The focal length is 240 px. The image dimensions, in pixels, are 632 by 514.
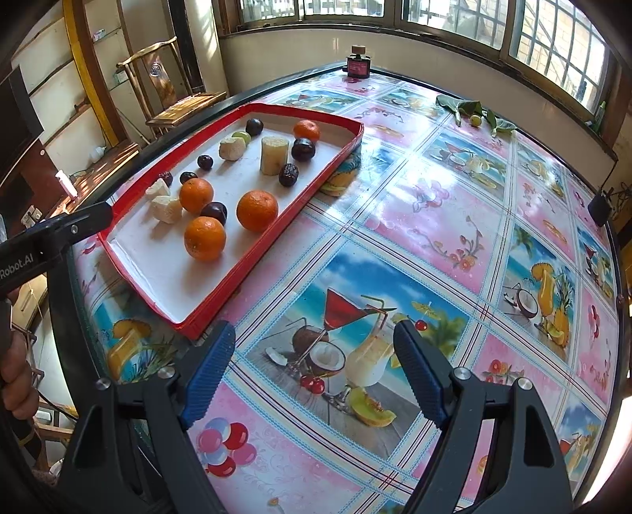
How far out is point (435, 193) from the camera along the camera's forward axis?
23.2 cm

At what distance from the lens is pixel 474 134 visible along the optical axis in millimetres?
317

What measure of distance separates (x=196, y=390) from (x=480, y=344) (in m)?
0.191

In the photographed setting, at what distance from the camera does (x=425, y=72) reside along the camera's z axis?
0.837 m

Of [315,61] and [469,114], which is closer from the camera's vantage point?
[469,114]

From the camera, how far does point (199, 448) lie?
11.5cm

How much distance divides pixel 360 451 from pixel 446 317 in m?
0.116

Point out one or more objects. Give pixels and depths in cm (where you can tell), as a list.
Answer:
- red-rimmed white tray (316, 182): 21.0 cm
- small dark bottle (358, 63): 42.8 cm
- table (435, 222): 21.2 cm
- small fruit (476, 115)

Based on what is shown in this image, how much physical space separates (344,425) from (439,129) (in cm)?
41.5

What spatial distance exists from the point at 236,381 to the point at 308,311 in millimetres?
72

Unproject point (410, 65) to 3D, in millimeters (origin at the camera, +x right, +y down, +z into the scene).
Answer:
(490, -980, 856)

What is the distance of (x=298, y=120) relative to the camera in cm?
30.0

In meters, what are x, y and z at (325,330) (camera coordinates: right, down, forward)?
(0.009, 0.048, 0.165)

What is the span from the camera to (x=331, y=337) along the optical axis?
0.162 meters

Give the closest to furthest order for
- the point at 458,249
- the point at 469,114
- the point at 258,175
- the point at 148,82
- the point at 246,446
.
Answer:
the point at 246,446 < the point at 458,249 < the point at 258,175 < the point at 469,114 < the point at 148,82

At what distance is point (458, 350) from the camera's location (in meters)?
0.150

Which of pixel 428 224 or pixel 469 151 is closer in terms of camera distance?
pixel 428 224

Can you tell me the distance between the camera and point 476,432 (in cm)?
4.2
